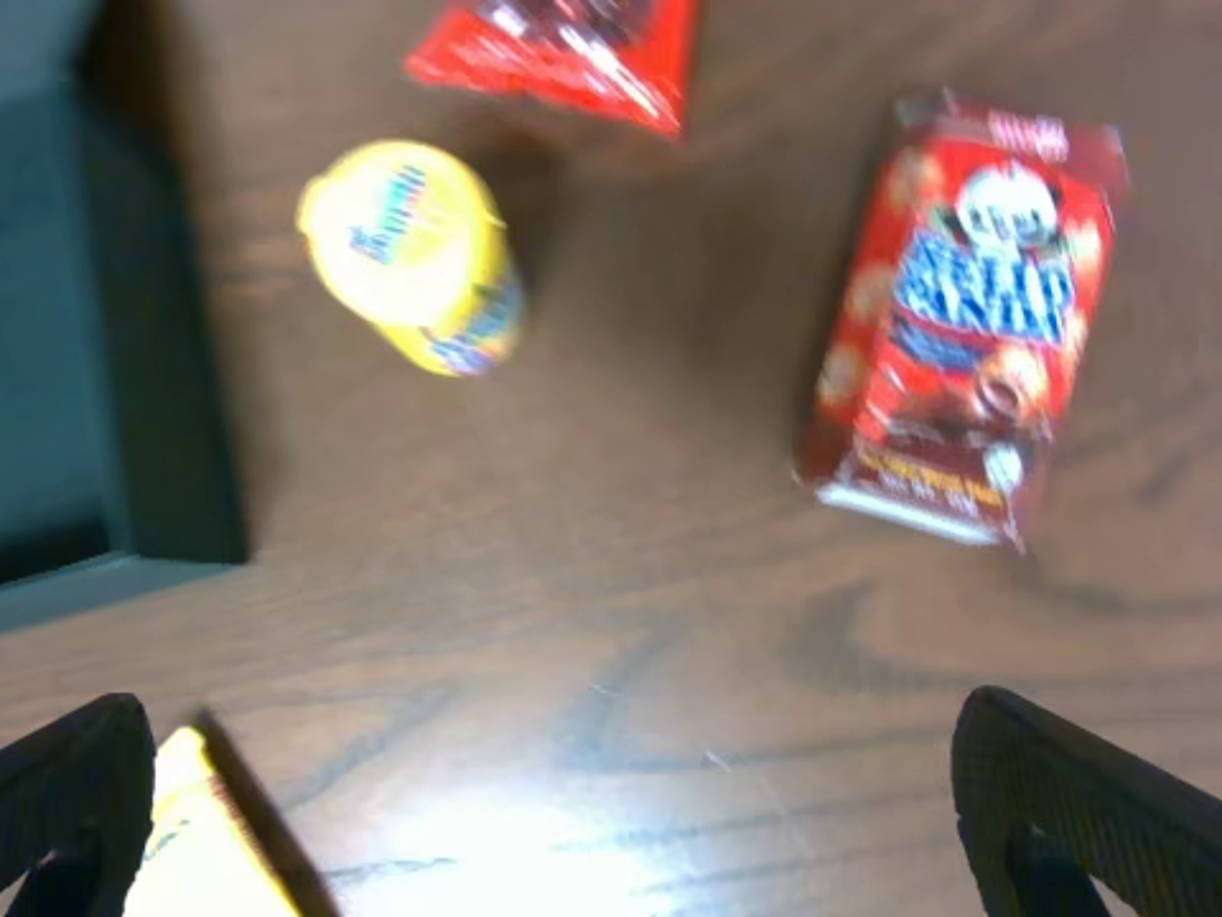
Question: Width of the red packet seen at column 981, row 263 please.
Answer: 7.7 centimeters

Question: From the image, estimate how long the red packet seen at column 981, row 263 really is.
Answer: 14.2 centimeters

